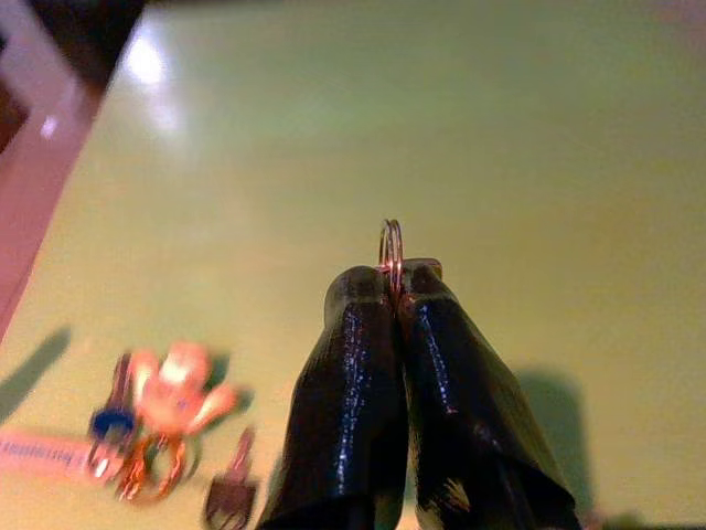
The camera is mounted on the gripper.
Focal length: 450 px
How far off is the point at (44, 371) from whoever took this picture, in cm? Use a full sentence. The range from the camera to the point at (44, 371) is 19.6 centimeters.
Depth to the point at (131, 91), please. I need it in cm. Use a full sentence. In camera coordinates, the point at (131, 91) has a depth of 32.9 centimeters.
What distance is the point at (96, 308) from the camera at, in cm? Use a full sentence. Measured from the camera, the point at (96, 308) is 21.4 centimeters away.
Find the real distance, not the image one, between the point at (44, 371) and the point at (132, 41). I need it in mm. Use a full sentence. The actual distance between the point at (44, 371) and the point at (132, 41) is close to 297 millimeters.
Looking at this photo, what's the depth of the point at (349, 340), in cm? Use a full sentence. The point at (349, 340) lies at roughly 6.8 centimeters from the camera.
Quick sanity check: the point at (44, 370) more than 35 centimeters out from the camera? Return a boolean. False
